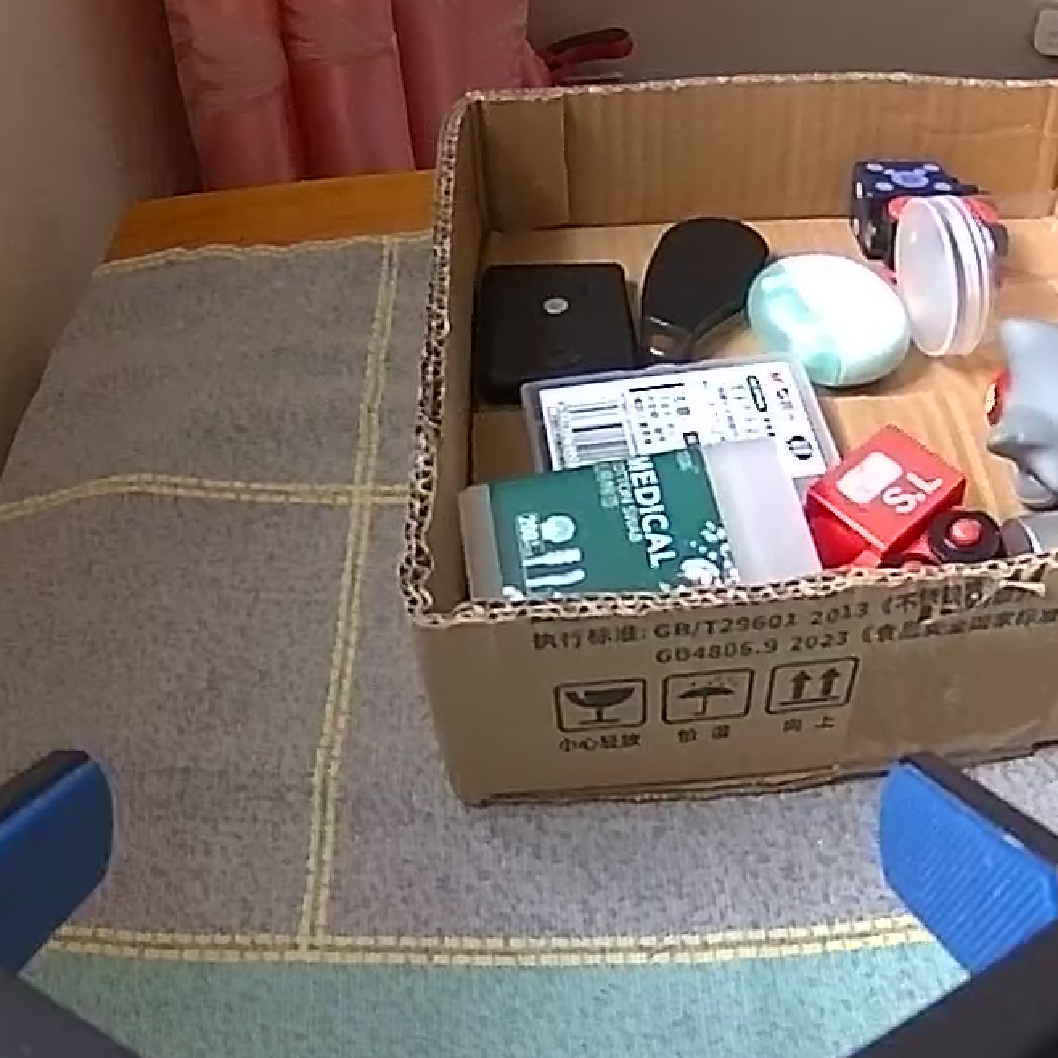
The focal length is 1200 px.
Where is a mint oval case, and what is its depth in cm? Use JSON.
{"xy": [828, 319], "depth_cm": 37.4}
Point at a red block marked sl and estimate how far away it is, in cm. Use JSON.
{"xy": [889, 496], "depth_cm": 30.5}
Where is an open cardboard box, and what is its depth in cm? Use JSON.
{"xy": [849, 672], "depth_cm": 26.2}
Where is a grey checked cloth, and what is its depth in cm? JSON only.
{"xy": [190, 431], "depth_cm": 40.0}
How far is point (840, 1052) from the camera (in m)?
0.245
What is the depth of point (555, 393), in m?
0.364
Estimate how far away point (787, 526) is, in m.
0.283
